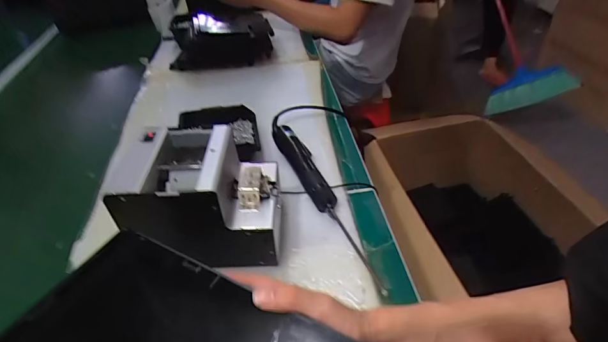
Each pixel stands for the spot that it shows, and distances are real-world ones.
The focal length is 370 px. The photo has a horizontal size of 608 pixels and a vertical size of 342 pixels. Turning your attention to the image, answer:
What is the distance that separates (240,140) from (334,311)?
1.295ft

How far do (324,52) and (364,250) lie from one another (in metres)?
0.97

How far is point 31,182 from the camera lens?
1.18 m

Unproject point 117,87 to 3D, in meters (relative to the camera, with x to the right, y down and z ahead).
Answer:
(-0.515, -0.231, 1.022)

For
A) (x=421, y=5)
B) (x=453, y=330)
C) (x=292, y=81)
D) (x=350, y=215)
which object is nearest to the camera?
(x=453, y=330)

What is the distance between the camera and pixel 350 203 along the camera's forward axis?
57.5cm

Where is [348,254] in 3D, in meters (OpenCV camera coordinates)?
(0.058, 0.110, 0.483)

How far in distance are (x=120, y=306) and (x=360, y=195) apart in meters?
0.36

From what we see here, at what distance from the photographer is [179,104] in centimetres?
103.8

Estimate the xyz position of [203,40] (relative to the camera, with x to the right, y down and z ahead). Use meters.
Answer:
(-0.233, -0.303, 0.858)

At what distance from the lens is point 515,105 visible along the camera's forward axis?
1681 millimetres

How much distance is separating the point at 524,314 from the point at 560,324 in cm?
3.1

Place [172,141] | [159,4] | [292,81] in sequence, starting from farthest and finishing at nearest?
[159,4] > [292,81] > [172,141]

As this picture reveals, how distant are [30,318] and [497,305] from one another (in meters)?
0.39

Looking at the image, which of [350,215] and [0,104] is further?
[0,104]

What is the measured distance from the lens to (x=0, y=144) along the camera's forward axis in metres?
1.11

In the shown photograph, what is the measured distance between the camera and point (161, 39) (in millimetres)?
1089

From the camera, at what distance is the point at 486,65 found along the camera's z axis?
210.9 cm

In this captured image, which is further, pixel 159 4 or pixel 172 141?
pixel 159 4

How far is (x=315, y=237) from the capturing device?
506mm

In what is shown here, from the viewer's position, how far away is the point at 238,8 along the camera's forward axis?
3.289 feet

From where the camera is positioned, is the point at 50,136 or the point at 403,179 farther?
the point at 403,179

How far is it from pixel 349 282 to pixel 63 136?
3.484 ft
